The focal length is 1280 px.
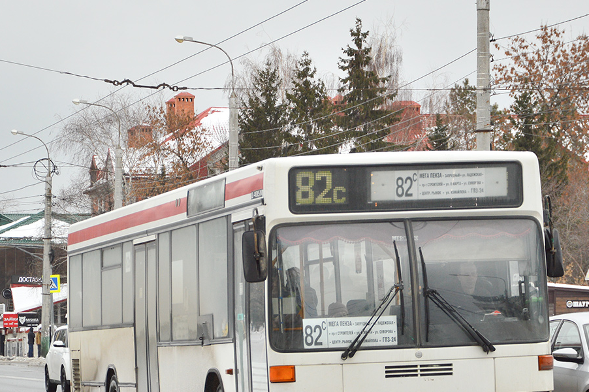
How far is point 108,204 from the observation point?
7486cm

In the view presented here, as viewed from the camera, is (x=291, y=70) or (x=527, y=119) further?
(x=291, y=70)

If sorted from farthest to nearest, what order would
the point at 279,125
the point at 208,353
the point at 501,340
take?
the point at 279,125 > the point at 208,353 > the point at 501,340

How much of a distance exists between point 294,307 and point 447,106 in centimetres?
5705

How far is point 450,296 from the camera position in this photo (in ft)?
34.0

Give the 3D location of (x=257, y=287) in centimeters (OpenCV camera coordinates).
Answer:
(-31, 76, 1070)

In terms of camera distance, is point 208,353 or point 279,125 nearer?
point 208,353

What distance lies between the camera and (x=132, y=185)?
215ft

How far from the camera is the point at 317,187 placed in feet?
34.9

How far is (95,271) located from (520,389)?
780cm

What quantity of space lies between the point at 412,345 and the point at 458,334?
39cm

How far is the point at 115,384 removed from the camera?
625 inches

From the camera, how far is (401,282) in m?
10.3

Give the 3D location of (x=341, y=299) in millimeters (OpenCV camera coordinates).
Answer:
(381, 832, 10311)

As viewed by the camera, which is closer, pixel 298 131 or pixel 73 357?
pixel 73 357

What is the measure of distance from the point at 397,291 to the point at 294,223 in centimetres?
102

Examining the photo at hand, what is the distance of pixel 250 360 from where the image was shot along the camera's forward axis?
428 inches

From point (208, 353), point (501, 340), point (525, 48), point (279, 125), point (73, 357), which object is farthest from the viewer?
point (279, 125)

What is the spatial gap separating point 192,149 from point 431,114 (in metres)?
12.4

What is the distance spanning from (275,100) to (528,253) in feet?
183

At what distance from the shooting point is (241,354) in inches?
440

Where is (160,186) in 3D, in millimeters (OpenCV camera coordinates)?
(-6663, -474, 64182)

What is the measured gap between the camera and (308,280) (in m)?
10.4
